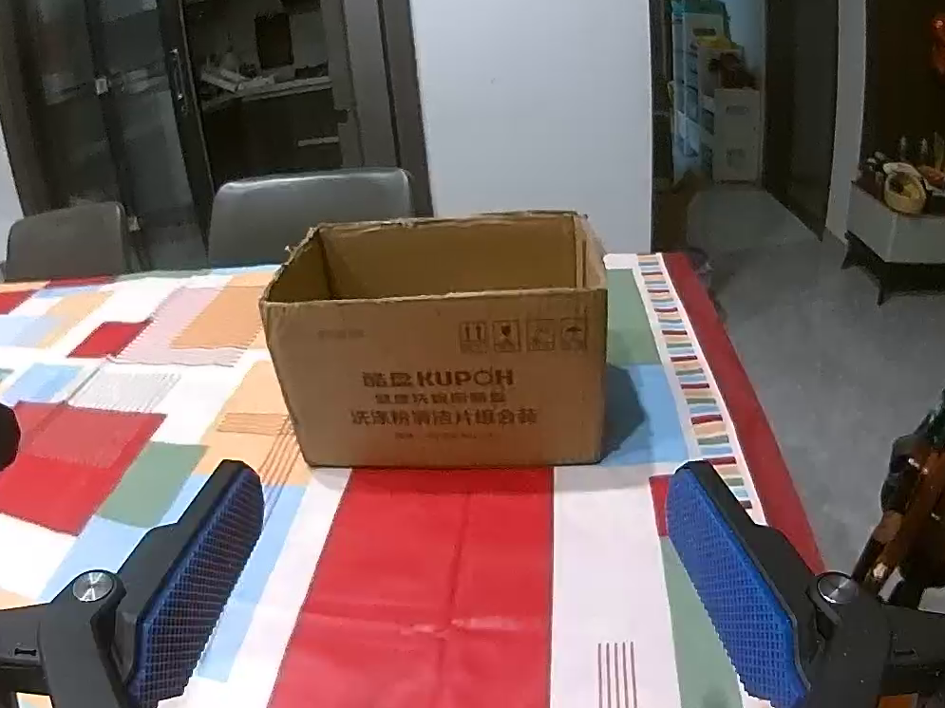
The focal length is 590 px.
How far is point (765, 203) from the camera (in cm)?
307.2
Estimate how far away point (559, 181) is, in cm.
153.2
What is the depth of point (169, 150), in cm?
172.3
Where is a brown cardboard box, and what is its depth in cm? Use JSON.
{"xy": [421, 343], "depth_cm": 38.5}
